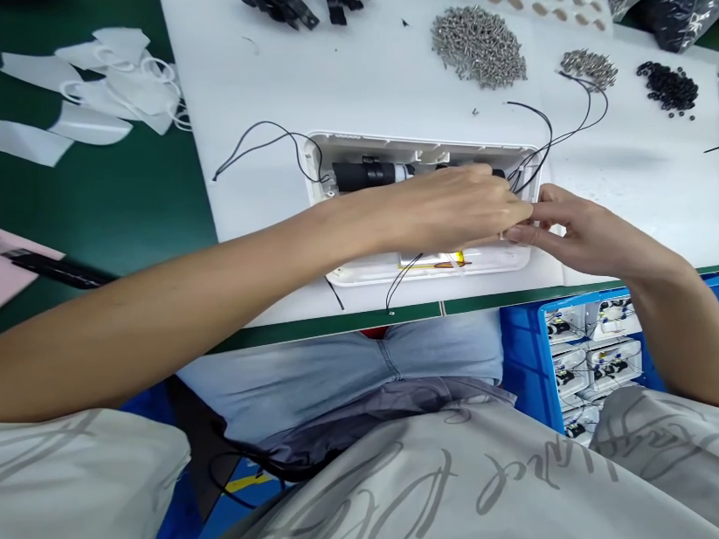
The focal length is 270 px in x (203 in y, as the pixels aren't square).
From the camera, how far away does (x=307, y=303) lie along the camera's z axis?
237mm

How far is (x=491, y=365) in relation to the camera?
435mm

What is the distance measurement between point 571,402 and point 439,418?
561 millimetres

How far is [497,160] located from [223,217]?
22.8cm

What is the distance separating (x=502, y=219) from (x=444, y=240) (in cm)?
4.1

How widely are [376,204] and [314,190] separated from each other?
1.95 inches

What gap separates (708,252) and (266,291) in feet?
1.831

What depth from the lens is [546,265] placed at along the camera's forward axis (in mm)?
248

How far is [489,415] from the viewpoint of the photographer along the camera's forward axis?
9.80 inches

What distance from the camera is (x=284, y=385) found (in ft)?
1.330

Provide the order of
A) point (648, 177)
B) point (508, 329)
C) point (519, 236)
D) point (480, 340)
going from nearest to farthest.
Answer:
point (519, 236) → point (648, 177) → point (480, 340) → point (508, 329)

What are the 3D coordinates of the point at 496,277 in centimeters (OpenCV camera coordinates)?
(13.2, 0.9, 24.2)

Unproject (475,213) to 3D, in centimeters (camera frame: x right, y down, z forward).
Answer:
(7.3, -4.8, 16.3)

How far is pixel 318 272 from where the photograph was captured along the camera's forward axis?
178 millimetres

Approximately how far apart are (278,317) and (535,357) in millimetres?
480

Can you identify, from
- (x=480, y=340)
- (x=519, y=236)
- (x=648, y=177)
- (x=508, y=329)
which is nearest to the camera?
(x=519, y=236)

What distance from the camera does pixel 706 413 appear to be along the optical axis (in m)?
0.153

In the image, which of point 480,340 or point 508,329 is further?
point 508,329

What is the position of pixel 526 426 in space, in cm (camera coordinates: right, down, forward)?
(15.3, 19.6, 21.2)

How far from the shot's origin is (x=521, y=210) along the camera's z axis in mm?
171

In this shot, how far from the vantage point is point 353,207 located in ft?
0.586
